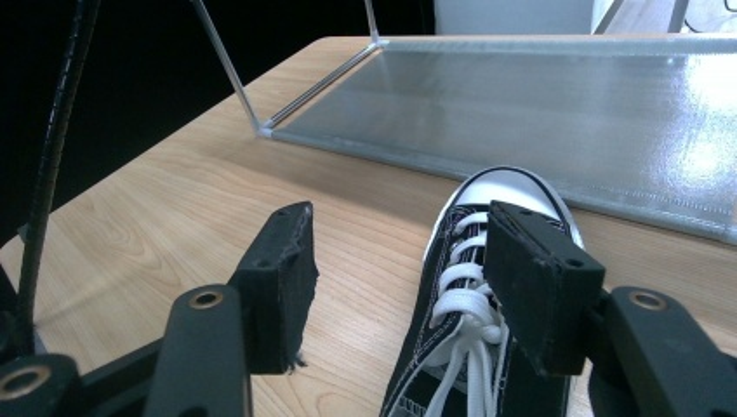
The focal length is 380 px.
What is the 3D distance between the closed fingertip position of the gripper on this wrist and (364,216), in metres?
0.21

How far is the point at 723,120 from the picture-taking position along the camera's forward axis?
0.948 feet

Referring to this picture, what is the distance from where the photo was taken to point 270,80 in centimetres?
61.3

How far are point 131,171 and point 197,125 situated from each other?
112 millimetres

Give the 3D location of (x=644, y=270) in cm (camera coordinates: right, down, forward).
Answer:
(16.4, 3.7, 22.2)

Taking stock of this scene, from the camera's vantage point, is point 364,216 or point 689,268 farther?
point 364,216

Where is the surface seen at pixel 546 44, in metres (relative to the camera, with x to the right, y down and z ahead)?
(0.215, -0.197, 0.451)

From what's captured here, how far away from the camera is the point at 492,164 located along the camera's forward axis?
32.3 cm

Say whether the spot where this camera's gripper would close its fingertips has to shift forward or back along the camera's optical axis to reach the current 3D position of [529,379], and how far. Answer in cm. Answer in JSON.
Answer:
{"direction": "forward", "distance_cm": 2.3}

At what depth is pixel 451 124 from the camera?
0.39 m

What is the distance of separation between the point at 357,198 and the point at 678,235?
231 mm

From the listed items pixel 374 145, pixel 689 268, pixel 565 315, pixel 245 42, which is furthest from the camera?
pixel 245 42

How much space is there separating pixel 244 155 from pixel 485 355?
388 millimetres

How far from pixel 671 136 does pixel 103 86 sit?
941 mm

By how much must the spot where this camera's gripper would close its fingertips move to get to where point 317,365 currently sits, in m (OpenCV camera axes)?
(-0.040, 0.091, 0.121)

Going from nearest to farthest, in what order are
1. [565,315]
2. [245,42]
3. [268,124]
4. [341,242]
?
1. [565,315]
2. [341,242]
3. [268,124]
4. [245,42]

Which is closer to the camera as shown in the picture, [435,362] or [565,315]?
[565,315]

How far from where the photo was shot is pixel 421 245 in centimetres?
28.2

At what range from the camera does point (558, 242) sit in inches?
3.06

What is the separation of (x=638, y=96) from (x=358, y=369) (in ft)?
1.11

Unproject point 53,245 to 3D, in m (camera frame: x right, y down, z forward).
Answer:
(-0.357, 0.043, 0.425)

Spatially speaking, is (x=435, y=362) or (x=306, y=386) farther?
(x=306, y=386)

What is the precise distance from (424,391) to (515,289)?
0.08 meters

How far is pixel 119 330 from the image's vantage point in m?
0.30

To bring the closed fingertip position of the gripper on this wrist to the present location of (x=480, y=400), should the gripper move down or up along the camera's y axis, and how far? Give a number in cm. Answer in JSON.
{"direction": "down", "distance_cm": 6.6}

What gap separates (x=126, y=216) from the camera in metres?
0.43

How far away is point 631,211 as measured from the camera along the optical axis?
248 millimetres
